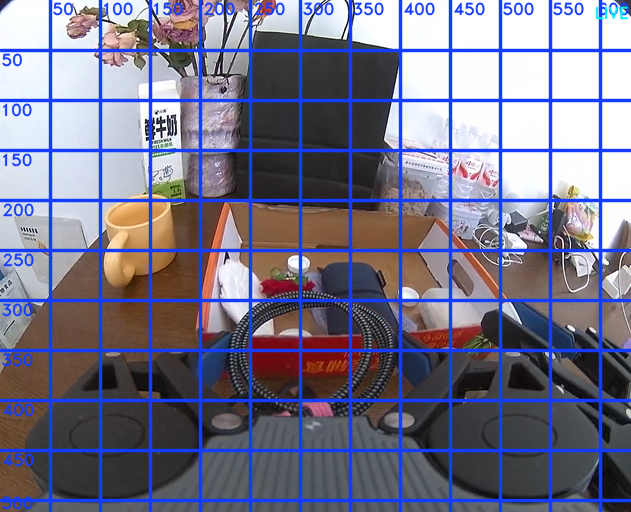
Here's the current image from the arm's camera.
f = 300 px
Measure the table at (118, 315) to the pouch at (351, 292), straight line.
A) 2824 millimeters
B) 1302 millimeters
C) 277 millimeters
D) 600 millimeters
C
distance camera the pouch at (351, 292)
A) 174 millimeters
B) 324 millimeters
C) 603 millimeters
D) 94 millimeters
B
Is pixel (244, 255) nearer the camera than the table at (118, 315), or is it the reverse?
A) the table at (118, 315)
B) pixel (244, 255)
A
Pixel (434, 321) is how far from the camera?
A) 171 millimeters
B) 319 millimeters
B
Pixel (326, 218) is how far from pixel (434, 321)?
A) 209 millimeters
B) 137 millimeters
A
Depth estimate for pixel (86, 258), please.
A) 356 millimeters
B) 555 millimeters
A
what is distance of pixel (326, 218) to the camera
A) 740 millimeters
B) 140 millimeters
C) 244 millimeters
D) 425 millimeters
D
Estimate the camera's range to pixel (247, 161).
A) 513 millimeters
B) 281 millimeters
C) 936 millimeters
A
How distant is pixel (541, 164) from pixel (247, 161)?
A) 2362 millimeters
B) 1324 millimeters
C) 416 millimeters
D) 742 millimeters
D
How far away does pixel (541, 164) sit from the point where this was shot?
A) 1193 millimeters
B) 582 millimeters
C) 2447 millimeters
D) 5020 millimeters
B
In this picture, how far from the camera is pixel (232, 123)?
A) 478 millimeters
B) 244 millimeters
A
